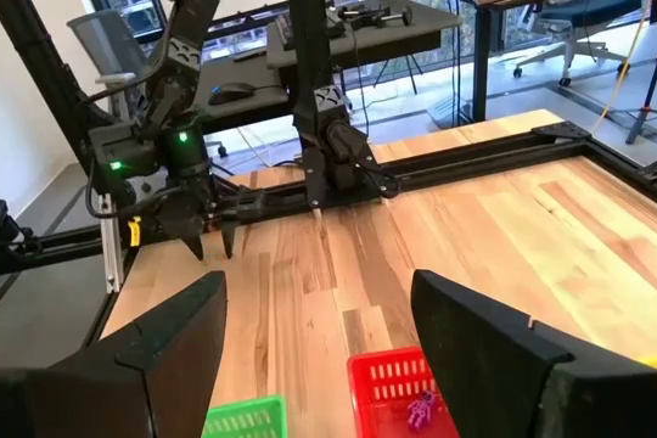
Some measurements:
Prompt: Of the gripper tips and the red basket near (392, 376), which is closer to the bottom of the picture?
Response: the red basket near (392, 376)

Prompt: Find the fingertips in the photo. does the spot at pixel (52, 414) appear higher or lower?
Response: lower

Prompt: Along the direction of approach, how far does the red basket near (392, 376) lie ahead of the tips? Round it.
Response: 18 centimetres

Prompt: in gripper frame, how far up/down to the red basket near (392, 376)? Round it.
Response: down by 20 centimetres

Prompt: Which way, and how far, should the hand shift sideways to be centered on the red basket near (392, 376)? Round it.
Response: right by 8 centimetres

